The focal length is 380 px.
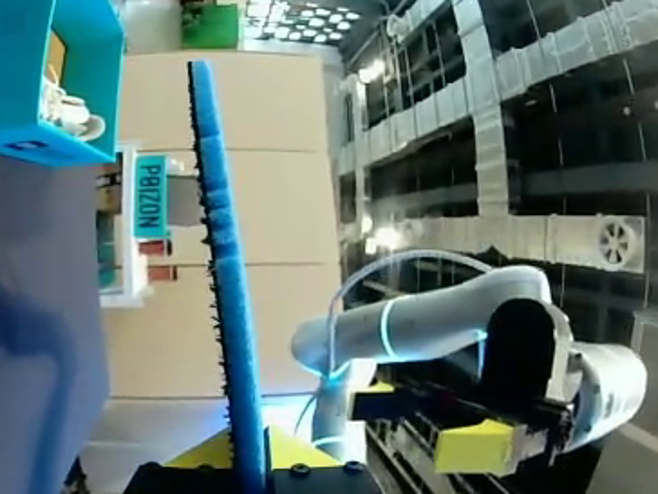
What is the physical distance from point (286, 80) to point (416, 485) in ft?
20.814

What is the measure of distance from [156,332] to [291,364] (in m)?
0.857

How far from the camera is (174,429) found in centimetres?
202.9

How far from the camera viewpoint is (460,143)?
577.3 centimetres

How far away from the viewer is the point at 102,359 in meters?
0.909

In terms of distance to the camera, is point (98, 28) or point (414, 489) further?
point (414, 489)

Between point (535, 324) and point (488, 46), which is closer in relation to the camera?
point (535, 324)

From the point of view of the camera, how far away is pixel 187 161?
230.9cm

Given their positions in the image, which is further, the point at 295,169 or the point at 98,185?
the point at 295,169

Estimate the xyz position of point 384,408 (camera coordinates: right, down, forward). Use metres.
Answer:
(0.044, 0.116, 0.262)

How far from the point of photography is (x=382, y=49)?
726.8 centimetres

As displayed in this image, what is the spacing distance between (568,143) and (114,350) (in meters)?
5.174

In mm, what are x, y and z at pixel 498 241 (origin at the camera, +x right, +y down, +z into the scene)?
(2355, -113, 4941)

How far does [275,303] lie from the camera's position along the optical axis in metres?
2.327

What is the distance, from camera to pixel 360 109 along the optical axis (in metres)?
7.915

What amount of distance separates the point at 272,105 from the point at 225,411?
2.037 metres

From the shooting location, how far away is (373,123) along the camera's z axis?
25.575 ft

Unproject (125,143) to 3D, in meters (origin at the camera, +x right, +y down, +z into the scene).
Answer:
(-0.962, -0.526, 1.623)

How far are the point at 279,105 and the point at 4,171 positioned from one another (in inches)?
89.63

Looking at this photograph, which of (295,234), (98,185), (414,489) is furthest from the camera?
(414,489)

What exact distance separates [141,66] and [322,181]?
154.1cm

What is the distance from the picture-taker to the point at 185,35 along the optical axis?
437.8 cm

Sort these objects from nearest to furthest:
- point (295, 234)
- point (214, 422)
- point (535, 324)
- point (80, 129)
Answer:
point (535, 324), point (80, 129), point (214, 422), point (295, 234)
